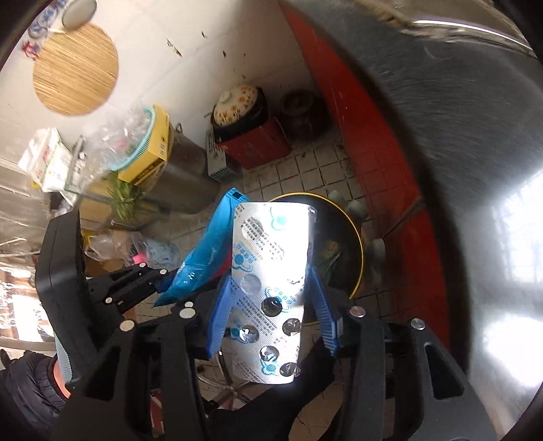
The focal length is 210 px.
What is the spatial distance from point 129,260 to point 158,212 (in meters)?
0.343

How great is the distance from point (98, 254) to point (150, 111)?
3.444 ft

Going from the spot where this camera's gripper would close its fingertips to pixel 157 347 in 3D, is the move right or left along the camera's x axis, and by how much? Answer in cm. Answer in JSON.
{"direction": "left", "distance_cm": 4.4}

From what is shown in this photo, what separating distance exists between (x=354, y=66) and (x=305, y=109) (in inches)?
29.70

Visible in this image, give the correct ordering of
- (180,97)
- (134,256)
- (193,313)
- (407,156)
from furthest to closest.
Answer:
(134,256) → (180,97) → (407,156) → (193,313)

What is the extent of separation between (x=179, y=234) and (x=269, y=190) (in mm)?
621

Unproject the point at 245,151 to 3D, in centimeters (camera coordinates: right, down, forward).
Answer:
(-12.6, -32.2, 89.6)

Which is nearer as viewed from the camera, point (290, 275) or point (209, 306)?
point (209, 306)

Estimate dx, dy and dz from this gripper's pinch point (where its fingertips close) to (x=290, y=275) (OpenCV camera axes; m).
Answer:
(0.008, -0.009, -0.021)

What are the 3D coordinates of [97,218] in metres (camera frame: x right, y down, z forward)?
(-1.065, -0.029, 0.936)

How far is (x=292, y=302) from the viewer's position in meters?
0.108

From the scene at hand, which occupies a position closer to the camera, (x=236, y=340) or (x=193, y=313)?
(x=193, y=313)

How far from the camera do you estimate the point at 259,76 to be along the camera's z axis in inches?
30.22

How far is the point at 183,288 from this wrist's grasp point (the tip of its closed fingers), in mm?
91

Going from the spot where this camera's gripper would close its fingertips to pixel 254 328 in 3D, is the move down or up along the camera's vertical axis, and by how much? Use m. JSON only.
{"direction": "down", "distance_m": 0.024}

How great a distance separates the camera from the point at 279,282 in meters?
0.109

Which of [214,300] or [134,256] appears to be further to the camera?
[134,256]

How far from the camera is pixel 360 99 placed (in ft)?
0.853

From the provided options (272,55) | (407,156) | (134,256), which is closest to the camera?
(407,156)

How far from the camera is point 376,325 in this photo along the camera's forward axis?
0.066 meters

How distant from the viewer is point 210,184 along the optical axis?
1.038 meters

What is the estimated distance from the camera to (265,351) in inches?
4.19

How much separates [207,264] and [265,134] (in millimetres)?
744

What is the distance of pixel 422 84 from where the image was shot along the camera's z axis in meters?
0.083

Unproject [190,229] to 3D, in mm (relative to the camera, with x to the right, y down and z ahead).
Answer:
(-480, 37, 1143)

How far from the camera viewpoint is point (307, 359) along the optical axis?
25.04 inches

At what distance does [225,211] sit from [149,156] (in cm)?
73.1
